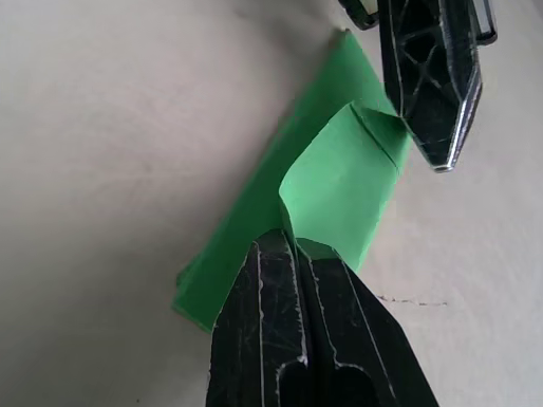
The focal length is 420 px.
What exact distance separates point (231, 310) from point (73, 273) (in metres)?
0.040

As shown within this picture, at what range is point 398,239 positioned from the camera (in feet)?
0.496

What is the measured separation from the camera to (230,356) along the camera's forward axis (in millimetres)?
62

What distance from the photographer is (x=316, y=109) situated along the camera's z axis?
15.1 cm

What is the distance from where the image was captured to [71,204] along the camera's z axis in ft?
0.303

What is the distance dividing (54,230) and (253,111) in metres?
0.072

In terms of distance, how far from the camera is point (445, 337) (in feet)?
0.477

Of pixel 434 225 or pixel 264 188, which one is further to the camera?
pixel 434 225

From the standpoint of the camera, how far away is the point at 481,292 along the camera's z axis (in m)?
0.168

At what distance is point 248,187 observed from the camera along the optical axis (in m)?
0.120

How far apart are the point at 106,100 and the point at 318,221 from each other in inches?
2.59

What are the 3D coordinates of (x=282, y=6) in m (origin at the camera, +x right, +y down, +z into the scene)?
(0.004, -0.080, 0.166)

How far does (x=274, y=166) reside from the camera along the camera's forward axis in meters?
0.126

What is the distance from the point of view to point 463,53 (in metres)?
0.121

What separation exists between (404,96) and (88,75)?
0.309ft

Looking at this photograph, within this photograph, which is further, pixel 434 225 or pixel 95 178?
pixel 434 225

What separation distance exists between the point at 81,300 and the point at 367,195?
8.8 cm

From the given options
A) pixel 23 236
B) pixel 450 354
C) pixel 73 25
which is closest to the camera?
pixel 23 236

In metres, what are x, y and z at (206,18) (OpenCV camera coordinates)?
(-0.022, -0.063, 0.139)

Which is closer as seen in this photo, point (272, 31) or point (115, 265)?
point (115, 265)

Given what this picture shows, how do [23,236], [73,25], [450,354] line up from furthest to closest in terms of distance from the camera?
1. [450,354]
2. [73,25]
3. [23,236]

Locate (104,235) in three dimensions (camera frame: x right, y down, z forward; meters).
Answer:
(-0.038, 0.007, 0.094)

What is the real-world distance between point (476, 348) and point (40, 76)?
0.546 ft
